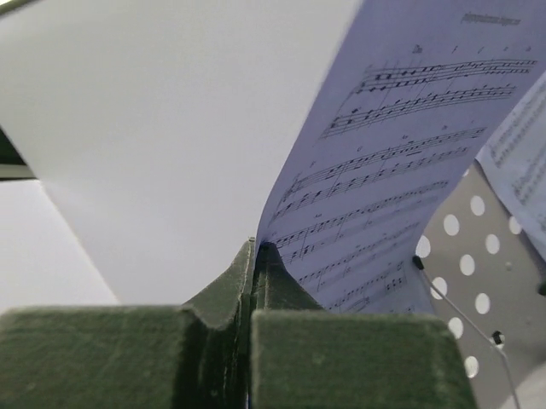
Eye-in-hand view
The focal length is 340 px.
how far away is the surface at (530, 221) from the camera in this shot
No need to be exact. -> In camera coordinates, the surface at (530, 221) has a depth of 36 cm.
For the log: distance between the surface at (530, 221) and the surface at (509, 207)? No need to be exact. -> distance from the surface at (530, 221) to the surface at (509, 207) is roughly 3 cm
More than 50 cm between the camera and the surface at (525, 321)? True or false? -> false
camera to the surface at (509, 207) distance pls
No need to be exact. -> The distance from the camera to the surface at (509, 207) comes out to 35 cm.
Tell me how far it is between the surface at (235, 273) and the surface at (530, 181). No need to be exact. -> The distance separating the surface at (235, 273) and the surface at (530, 181) is roughly 40 cm.
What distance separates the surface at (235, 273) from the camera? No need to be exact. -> As far as I can tell, the surface at (235, 273) is 10 cm from the camera.
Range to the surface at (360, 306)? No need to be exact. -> In this image, the depth of the surface at (360, 306) is roughly 25 cm.
